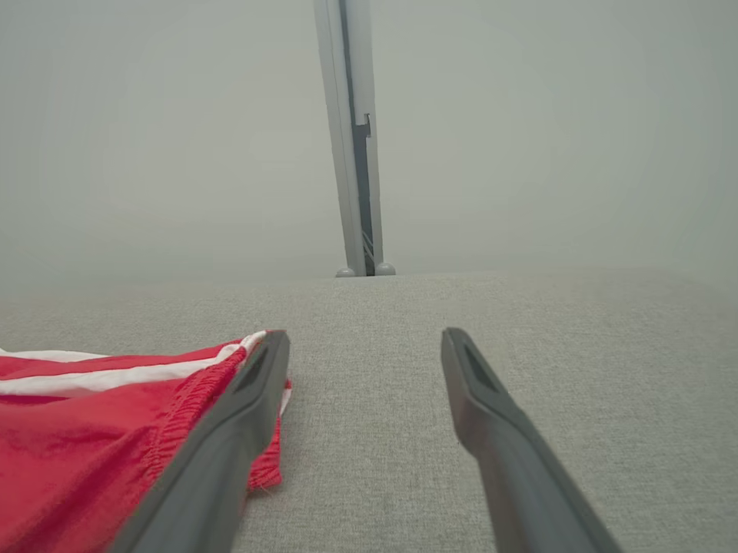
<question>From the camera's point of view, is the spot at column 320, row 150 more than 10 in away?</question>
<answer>yes</answer>
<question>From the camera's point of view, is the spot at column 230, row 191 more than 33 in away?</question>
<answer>no</answer>
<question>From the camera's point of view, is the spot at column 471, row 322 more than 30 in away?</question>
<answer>no</answer>
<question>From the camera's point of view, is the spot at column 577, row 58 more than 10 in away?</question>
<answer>yes</answer>
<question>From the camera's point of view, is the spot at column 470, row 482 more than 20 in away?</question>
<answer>no</answer>
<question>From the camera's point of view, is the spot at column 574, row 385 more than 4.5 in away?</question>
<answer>yes</answer>
